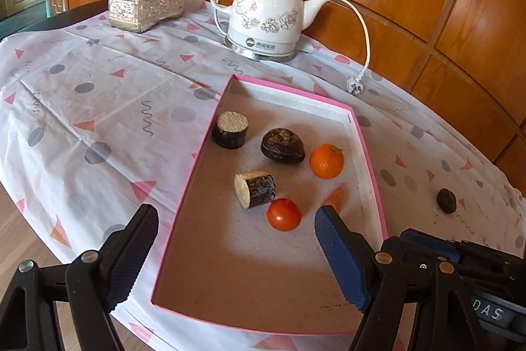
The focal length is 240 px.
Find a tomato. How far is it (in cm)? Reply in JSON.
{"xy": [283, 214], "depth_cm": 19.3}
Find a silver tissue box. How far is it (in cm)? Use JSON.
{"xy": [146, 2], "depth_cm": 43.9}
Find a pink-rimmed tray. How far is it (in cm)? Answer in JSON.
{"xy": [353, 166], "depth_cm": 28.3}
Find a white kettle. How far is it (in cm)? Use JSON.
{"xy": [270, 14], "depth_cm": 39.2}
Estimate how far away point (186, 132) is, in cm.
28.0
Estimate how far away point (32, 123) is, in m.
0.236
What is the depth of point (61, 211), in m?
0.184
